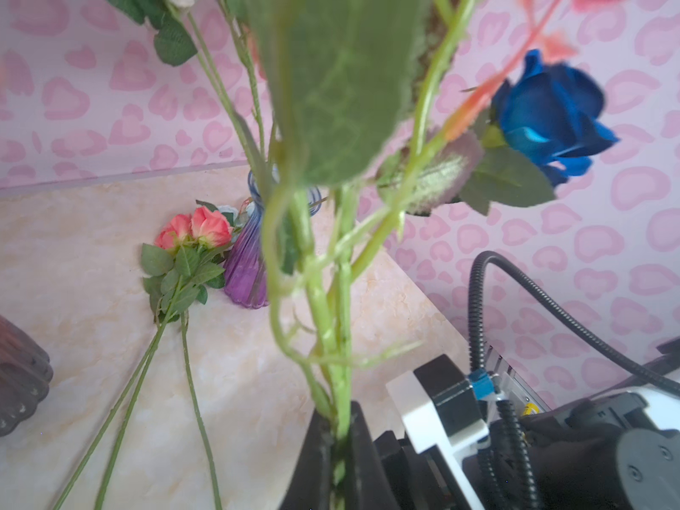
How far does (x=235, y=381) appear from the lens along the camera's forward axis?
1.361ft

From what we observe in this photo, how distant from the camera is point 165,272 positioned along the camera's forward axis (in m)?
0.447

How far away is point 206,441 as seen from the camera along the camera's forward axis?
35.6 centimetres

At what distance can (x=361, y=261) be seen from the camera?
90 mm

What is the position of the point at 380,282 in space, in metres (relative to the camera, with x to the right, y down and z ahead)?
(0.096, 0.062, 0.686)

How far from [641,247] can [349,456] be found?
69.6 centimetres

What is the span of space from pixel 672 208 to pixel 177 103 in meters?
0.887

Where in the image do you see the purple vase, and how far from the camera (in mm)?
(247, 273), 434 mm

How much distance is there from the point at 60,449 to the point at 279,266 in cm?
40.3

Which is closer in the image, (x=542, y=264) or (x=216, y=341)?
(x=216, y=341)

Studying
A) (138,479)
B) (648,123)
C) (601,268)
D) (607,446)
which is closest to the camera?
(607,446)

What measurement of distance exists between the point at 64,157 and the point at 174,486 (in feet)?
1.687

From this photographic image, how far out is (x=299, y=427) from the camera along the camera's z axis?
16.41 inches

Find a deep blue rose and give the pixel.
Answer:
(551, 111)

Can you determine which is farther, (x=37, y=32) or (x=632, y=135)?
(x=632, y=135)

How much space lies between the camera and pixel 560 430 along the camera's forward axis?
0.770 ft

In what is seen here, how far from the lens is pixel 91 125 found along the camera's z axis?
47.3cm

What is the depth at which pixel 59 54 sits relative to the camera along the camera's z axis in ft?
1.283

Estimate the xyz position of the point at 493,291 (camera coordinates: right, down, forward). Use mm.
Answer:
(368, 83, 694)
